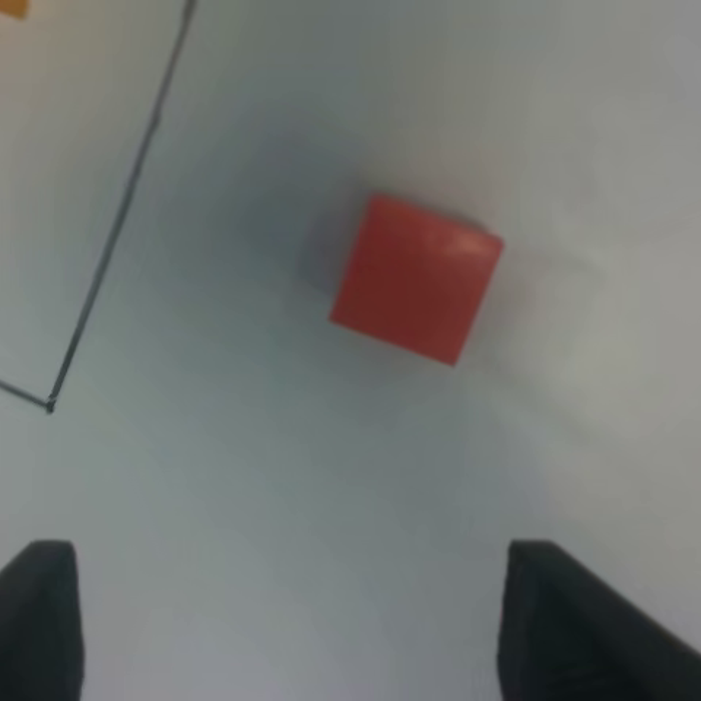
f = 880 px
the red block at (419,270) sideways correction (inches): right by 1.6
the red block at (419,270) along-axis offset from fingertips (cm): 14.5
